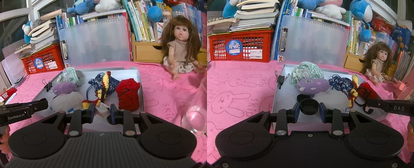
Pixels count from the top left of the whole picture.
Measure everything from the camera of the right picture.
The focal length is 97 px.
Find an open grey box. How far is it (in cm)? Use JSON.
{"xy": [284, 98], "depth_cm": 21.4}
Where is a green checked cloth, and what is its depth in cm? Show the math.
Location: (306, 72)
Opposite edges: (290, 76), (319, 68)
Span in pixels = √((319 − 290)² + (76 − 68)²) = 30 px
Real span ≈ 8.6 cm
Distance from the camera = focal length × real span ÷ span in pixels = 97 × 8.6 ÷ 30 = 27.8 cm
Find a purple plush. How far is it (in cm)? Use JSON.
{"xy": [313, 86], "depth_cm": 21.3}
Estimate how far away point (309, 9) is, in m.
0.378
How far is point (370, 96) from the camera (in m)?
0.239
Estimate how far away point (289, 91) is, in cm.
23.8
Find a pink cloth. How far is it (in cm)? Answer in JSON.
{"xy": [239, 90], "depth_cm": 20.1}
